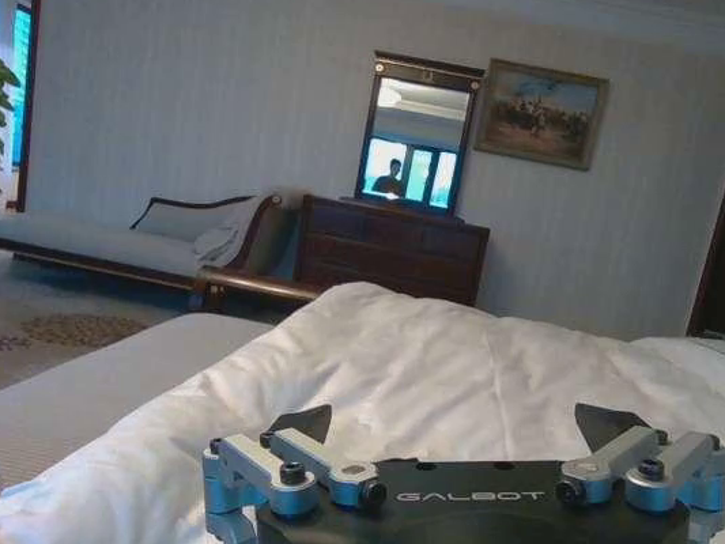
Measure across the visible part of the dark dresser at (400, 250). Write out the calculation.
True span: about 113.8 cm
Opposite edges: (299, 238), (481, 261)
Span in the image = sqrt((481 - 299)^2 + (261 - 238)^2) = 183 px
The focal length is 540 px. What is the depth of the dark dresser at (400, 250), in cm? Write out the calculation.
Distance from the camera = focal length * true span / span in the image = 540 * 113.8 / 183 = 335.8 cm
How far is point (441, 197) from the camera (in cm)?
371.7
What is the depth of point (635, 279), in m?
3.764
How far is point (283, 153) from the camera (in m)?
3.736
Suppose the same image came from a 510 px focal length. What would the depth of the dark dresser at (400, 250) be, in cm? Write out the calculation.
Distance from the camera = focal length * true span / span in the image = 510 * 113.8 / 183 = 317.1 cm
